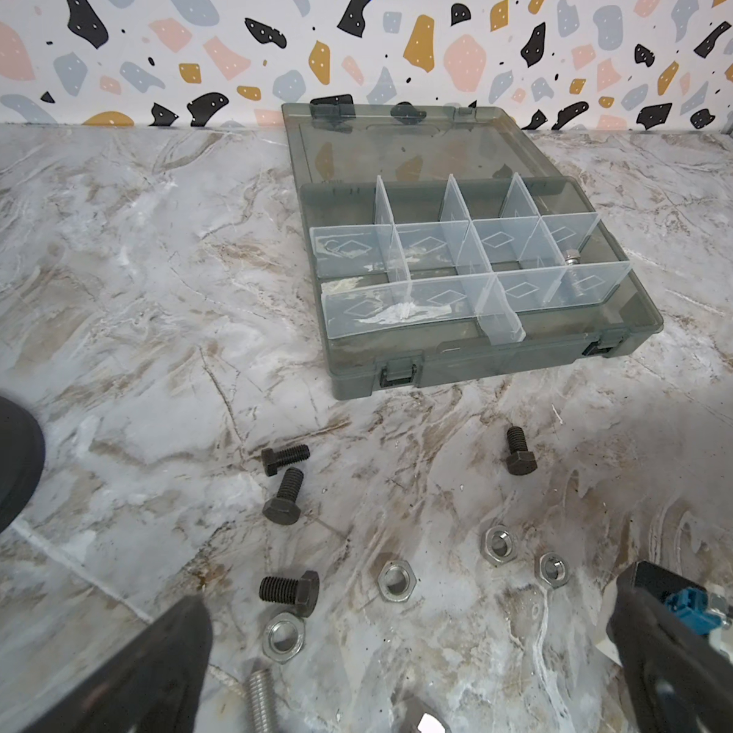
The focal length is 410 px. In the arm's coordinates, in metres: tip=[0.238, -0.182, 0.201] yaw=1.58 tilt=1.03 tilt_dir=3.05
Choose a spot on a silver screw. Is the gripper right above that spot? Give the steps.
Silver screw: pixel (261, 700)
Going straight down, the gripper lands at: (363, 637)
Offset right in the picture ≈ -0.056 m
Offset up in the picture ≈ -0.029 m
Picture right, in the arm's axes = (cos(yaw), sin(yaw)) = (cos(1.58), sin(1.58)) = (-0.009, 1.000)
Picture up, in the arm's axes = (-sin(yaw), cos(yaw)) = (-1.000, -0.009)
Move = offset right × picture right + offset up × picture up = -0.056 × (-0.009, 1.000) + (-0.029) × (-1.000, -0.009) = (0.030, -0.056) m
Goal = tip + move = (0.238, -0.182) + (0.030, -0.056) = (0.268, -0.238) m
Length of the move = √(0.030² + (-0.056)²) = 0.064 m
Lined up (within 0.02 m)? 0.064 ≥ 0.02, so no
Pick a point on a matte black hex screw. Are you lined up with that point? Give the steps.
Matte black hex screw: pixel (521, 462)
Going straight down, the gripper lands at: (363, 637)
Offset right in the picture ≈ 0.110 m
Offset up in the picture ≈ 0.106 m
Picture right, in the arm's axes = (cos(yaw), sin(yaw)) = (cos(1.58), sin(1.58)) = (-0.009, 1.000)
Picture up, in the arm's axes = (-sin(yaw), cos(yaw)) = (-1.000, -0.009)
Move = offset right × picture right + offset up × picture up = 0.110 × (-0.009, 1.000) + 0.106 × (-1.000, -0.009) = (-0.107, 0.109) m
Goal = tip + move = (0.238, -0.182) + (-0.107, 0.109) = (0.131, -0.073) m
Length of the move = √((-0.107)² + 0.109²) = 0.153 m
Lined up (within 0.02 m)? 0.153 ≥ 0.02, so no
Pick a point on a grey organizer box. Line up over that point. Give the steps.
Grey organizer box: pixel (440, 248)
Going straight down, the gripper lands at: (363, 637)
Offset right in the picture ≈ 0.052 m
Offset up in the picture ≈ 0.302 m
Picture right, in the arm's axes = (cos(yaw), sin(yaw)) = (cos(1.58), sin(1.58)) = (-0.009, 1.000)
Picture up, in the arm's axes = (-sin(yaw), cos(yaw)) = (-1.000, -0.009)
Move = offset right × picture right + offset up × picture up = 0.052 × (-0.009, 1.000) + 0.302 × (-1.000, -0.009) = (-0.302, 0.049) m
Goal = tip + move = (0.238, -0.182) + (-0.302, 0.049) = (-0.064, -0.133) m
Length of the move = √((-0.302)² + 0.049²) = 0.306 m
Lined up to begin with (within 0.02 m)? 0.306 ≥ 0.02, so no
